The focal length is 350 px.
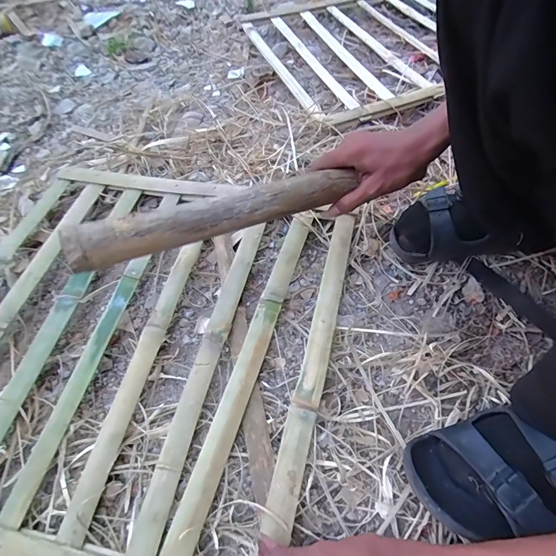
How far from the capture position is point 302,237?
505mm

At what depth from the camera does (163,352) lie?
451 millimetres

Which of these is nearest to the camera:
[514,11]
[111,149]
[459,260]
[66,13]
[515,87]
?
[514,11]

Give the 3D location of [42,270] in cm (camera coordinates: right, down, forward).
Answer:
(-32.4, -1.0, 48.5)

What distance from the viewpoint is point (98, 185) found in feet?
1.872

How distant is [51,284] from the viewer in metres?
0.513

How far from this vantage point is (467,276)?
0.483 metres

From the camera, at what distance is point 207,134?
659 millimetres

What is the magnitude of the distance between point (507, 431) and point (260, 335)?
26.6 cm

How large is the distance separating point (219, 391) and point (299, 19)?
1.015 m

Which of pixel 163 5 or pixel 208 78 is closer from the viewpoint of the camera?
pixel 208 78

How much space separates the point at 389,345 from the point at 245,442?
0.686 feet

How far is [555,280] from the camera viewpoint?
474 millimetres

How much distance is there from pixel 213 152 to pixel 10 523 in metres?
0.573

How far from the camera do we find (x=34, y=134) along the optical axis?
2.307 ft

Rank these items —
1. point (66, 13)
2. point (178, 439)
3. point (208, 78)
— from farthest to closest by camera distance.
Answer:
point (66, 13) → point (208, 78) → point (178, 439)

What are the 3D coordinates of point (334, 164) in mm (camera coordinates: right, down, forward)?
(65, -131, 407)

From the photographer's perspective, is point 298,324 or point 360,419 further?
point 298,324

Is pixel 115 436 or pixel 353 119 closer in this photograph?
pixel 115 436

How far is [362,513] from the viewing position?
34.8cm

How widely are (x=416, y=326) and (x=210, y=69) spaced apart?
2.514 feet

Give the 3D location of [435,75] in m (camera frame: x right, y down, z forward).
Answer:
(0.337, -0.431, 0.754)

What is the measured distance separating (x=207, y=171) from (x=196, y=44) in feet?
1.741
